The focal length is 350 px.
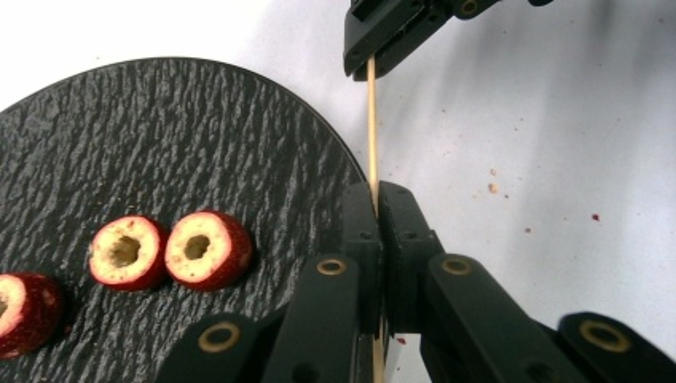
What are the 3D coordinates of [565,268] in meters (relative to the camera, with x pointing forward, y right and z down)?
(0.141, 0.093, 0.032)

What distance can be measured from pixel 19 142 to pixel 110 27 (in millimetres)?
88

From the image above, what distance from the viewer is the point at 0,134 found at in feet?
0.514

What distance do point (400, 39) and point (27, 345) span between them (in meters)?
0.175

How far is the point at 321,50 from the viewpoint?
18.7 cm

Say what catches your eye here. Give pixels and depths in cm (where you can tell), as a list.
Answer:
- thin wooden skewer [370,126]
- round black slate plate [198,136]: 15.8 cm

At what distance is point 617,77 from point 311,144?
15.5cm

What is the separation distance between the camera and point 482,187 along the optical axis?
0.510ft

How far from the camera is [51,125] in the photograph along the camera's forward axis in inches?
6.27

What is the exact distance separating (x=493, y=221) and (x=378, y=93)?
3.24 inches

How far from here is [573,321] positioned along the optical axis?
0.191ft

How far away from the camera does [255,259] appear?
0.463 feet

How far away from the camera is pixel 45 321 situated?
0.129 metres

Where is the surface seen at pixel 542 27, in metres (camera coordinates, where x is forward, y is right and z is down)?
(0.182, 0.108, -0.087)

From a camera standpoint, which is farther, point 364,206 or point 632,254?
point 632,254

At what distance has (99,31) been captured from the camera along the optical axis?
0.203 m

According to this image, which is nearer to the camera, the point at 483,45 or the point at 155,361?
the point at 155,361

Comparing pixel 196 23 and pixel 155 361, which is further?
pixel 196 23
